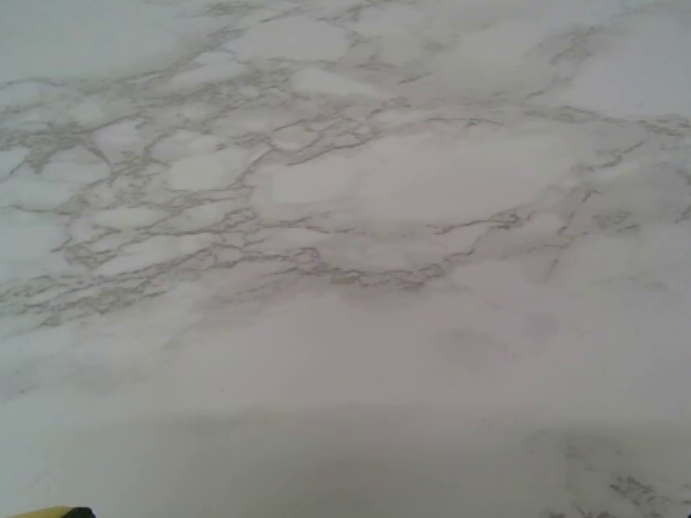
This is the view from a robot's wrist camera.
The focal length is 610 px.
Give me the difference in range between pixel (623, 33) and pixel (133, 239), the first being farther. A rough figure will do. 7 cm
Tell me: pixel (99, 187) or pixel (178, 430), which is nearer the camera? pixel (178, 430)
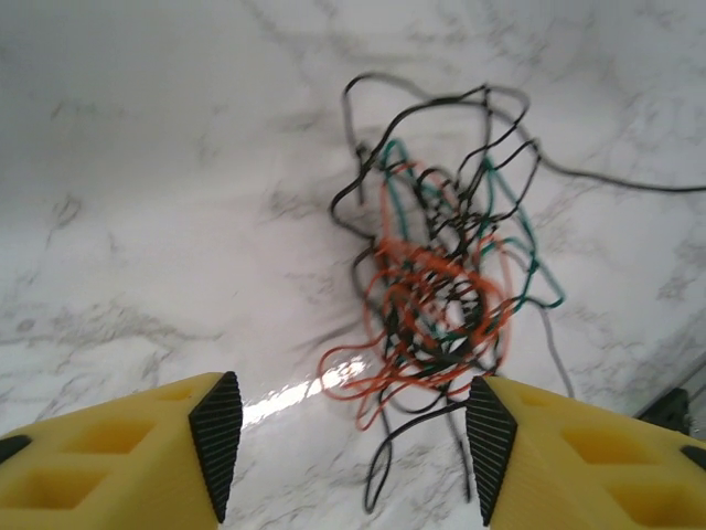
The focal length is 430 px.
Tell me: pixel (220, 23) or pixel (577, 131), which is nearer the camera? pixel (220, 23)
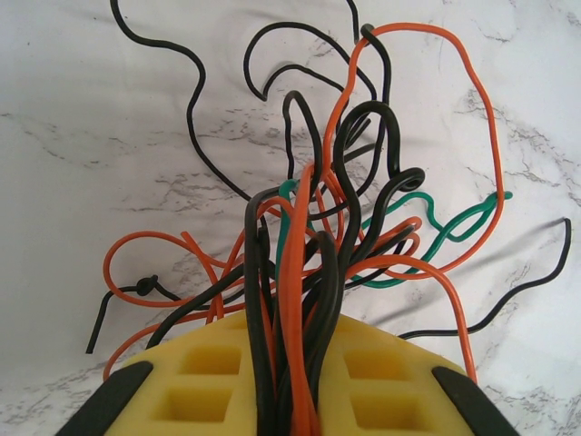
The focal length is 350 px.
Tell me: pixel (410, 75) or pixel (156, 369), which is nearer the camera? pixel (156, 369)
